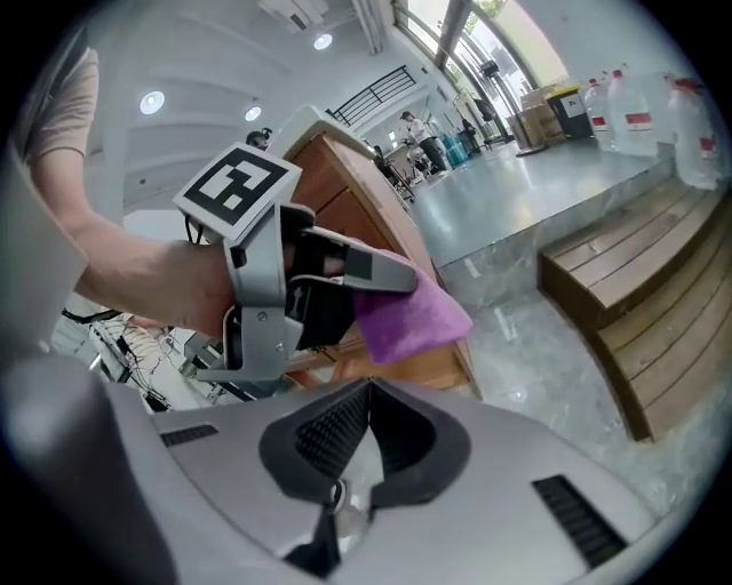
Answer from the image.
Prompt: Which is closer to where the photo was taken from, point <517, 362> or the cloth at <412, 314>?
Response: I'd say the cloth at <412, 314>.

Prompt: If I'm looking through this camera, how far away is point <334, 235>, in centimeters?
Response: About 12.2 cm from the camera.

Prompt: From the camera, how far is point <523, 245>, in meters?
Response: I'd say 0.513 m.

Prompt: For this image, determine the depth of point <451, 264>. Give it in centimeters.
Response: 62.9 cm.

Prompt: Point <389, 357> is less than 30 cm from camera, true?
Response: Yes.

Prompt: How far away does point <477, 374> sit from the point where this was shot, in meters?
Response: The camera is 0.546 m from point <477, 374>.

